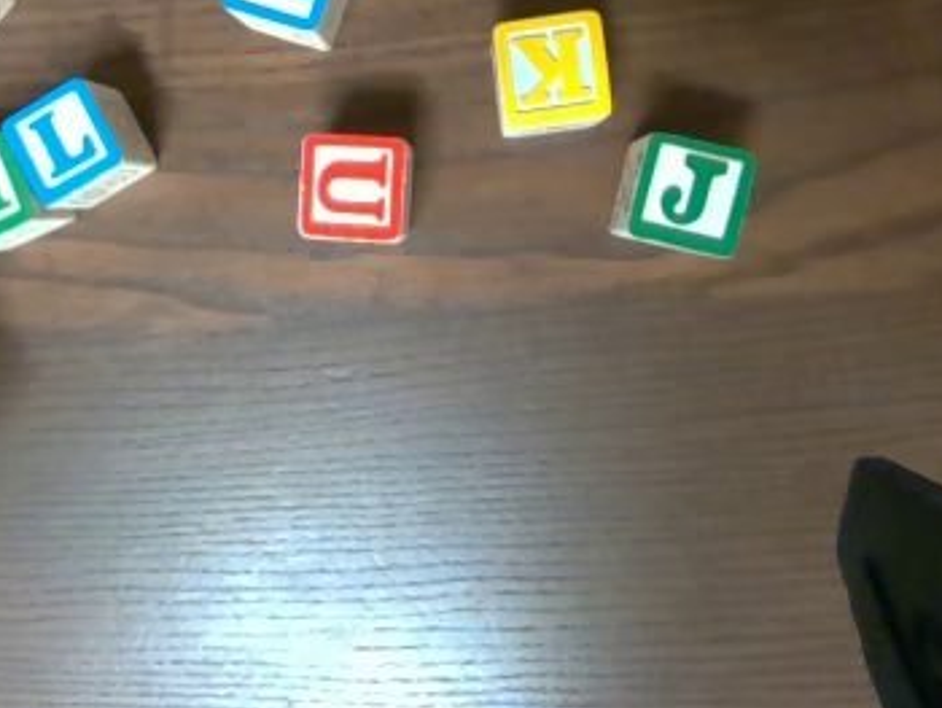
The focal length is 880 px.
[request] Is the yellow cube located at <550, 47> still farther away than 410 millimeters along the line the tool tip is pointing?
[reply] Nope
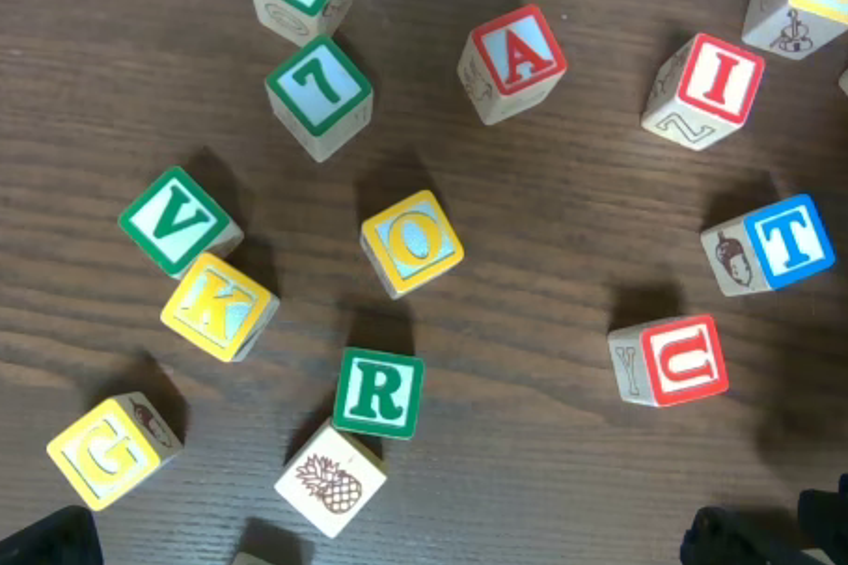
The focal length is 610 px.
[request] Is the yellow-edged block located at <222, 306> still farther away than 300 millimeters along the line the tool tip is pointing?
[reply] Nope
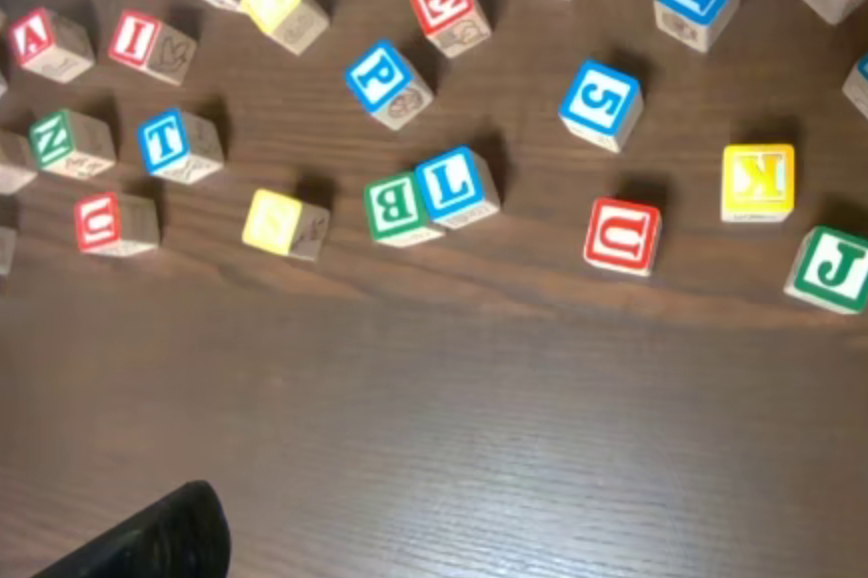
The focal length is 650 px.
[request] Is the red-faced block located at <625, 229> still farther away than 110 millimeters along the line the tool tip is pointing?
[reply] Yep
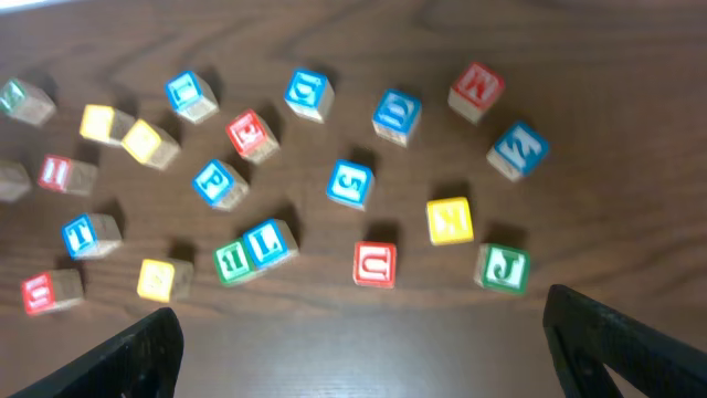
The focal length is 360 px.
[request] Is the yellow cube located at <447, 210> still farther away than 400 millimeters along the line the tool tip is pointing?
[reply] Nope
